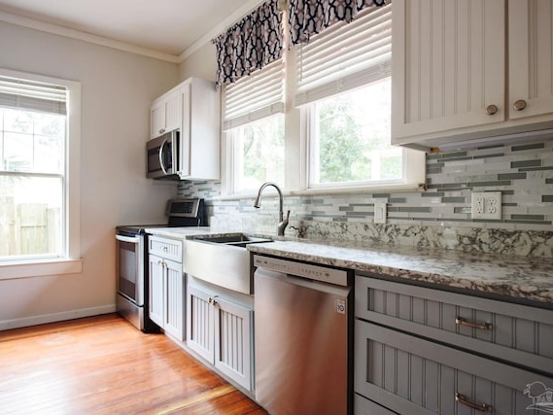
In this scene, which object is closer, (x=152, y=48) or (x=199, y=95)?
(x=199, y=95)

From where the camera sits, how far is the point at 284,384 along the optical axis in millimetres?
1648

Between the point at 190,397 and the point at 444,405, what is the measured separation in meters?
1.46

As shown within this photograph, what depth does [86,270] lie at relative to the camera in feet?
11.4

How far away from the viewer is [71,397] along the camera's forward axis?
2.00m

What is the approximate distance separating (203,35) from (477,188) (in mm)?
2938

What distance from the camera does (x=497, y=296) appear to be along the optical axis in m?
0.98

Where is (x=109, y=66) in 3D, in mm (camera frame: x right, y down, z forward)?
(-1708, -1439, 3594)

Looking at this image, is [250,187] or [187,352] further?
[250,187]

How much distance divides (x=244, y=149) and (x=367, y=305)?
2.16m

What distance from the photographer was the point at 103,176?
140 inches

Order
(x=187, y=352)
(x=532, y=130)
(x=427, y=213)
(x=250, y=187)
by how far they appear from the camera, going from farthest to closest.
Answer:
(x=250, y=187) → (x=187, y=352) → (x=427, y=213) → (x=532, y=130)

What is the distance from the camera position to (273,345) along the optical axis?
170 cm

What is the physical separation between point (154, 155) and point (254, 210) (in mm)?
1442

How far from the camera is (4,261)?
3099 mm

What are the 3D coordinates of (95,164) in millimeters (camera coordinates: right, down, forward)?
(-1809, -428, 3518)

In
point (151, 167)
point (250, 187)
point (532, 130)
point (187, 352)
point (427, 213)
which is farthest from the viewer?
point (151, 167)

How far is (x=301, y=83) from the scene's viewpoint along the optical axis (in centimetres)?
244

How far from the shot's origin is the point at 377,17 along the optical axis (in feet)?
6.40

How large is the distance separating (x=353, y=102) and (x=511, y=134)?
1.04 meters

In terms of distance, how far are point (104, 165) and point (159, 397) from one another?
2428 mm

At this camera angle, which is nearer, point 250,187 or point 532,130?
point 532,130

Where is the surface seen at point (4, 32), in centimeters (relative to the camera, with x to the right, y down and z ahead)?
(-239, -153, 306)
